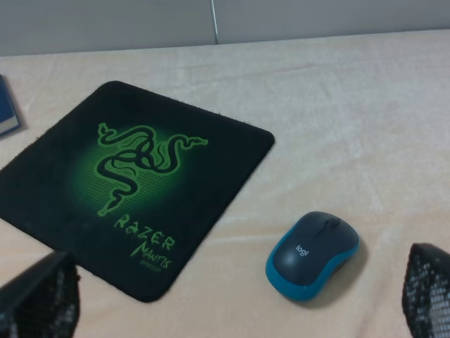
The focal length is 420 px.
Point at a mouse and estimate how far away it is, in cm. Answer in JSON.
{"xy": [320, 242], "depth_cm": 37.5}
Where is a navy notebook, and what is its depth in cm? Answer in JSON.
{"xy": [10, 122], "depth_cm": 59.1}
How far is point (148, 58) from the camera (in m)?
0.678
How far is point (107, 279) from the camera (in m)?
0.416
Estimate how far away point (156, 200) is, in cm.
47.3
